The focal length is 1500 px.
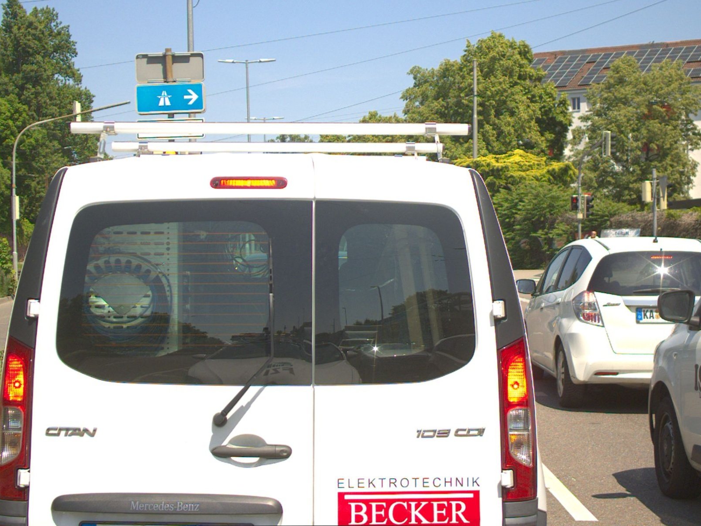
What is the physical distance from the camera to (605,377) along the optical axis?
42.2ft

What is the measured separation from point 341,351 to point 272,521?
0.53m

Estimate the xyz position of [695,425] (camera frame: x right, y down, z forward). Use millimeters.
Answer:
(1911, 893, 8347)

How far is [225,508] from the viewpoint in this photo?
4.36 meters

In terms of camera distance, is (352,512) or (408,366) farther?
(408,366)

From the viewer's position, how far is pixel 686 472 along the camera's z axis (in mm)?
8792

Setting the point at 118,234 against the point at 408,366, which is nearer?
the point at 118,234

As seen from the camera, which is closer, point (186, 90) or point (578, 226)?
point (186, 90)

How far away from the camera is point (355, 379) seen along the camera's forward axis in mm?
4426

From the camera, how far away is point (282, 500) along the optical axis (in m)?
4.40

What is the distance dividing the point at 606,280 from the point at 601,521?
16.5ft

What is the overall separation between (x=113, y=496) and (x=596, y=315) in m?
8.92

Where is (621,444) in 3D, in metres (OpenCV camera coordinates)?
(2.03, 1.35, 11.30)

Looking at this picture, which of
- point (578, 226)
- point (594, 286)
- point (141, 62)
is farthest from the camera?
point (578, 226)

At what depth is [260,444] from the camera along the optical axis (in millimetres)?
4394

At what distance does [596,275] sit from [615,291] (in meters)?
0.22

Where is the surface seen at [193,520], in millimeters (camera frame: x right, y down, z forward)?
(-458, 747, 4392)

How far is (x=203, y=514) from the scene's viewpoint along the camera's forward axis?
4.35 m

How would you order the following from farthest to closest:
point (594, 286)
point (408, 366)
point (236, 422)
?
1. point (594, 286)
2. point (408, 366)
3. point (236, 422)

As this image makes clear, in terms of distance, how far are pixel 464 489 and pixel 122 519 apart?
3.30 feet

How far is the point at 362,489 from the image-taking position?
4.41 m

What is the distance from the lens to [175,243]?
189 inches

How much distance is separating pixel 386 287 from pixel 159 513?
1180mm
